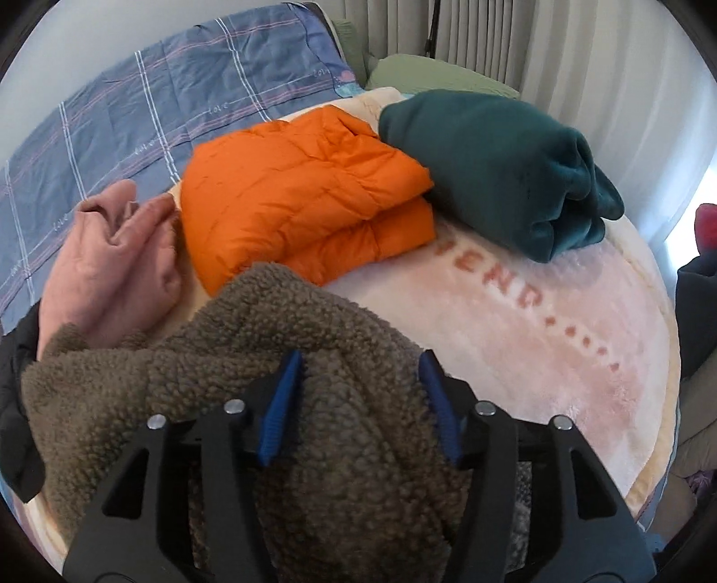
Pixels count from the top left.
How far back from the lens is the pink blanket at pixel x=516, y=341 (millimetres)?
Its depth is about 193 millimetres.

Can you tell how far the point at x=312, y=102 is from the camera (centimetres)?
72.1 centimetres from the camera.

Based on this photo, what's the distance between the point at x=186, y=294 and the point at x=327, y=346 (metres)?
It's about 0.206 metres.

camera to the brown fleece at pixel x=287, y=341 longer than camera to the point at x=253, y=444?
yes

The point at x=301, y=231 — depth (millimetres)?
193 millimetres or so.

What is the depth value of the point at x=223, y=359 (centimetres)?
Somewhere near 10.9 centimetres.

